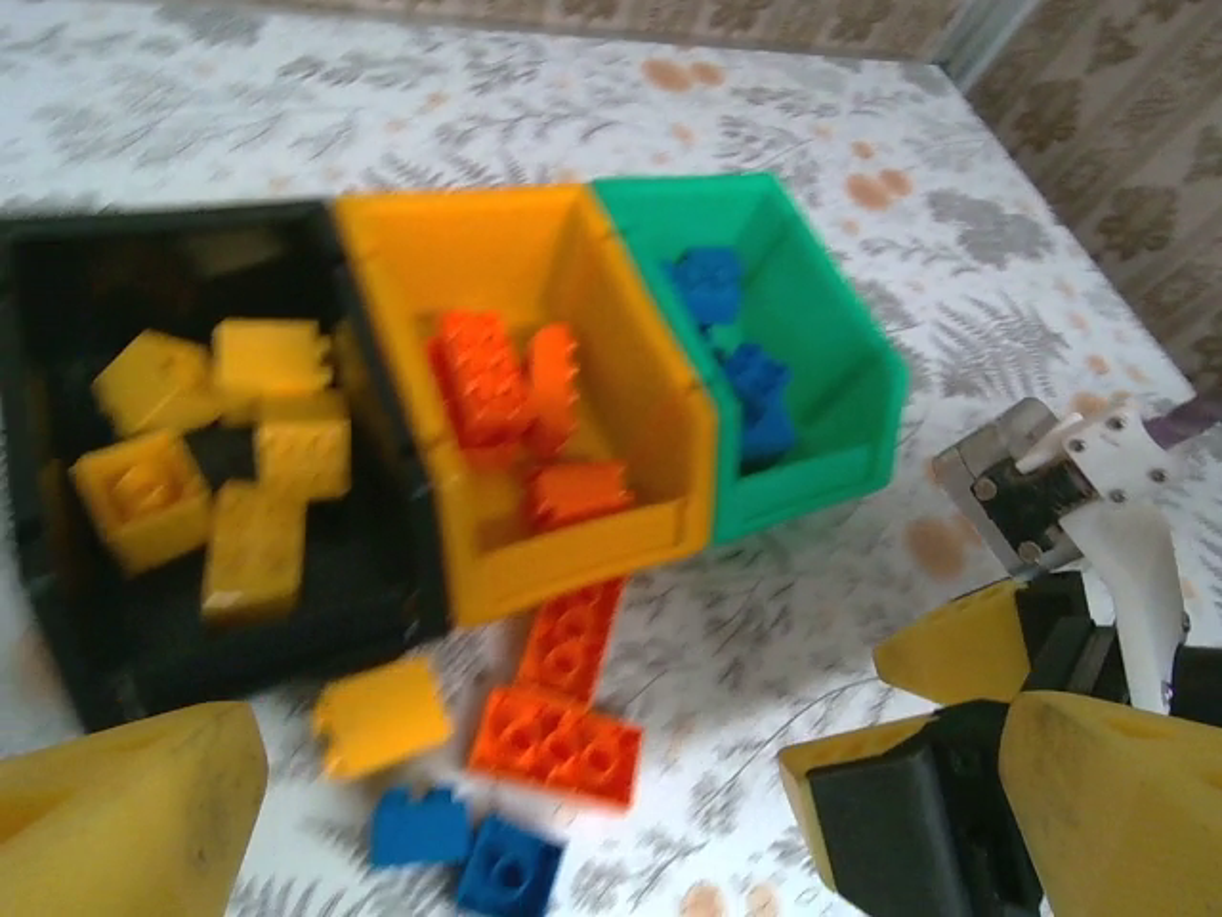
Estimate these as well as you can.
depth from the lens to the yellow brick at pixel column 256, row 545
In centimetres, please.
28.4 cm
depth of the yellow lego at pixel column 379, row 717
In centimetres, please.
25.9 cm
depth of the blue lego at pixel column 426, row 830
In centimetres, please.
24.8 cm
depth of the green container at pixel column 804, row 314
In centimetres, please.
41.1 cm
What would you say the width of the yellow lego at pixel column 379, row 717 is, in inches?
1.6 in
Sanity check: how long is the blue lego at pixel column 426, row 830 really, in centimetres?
3.3 cm
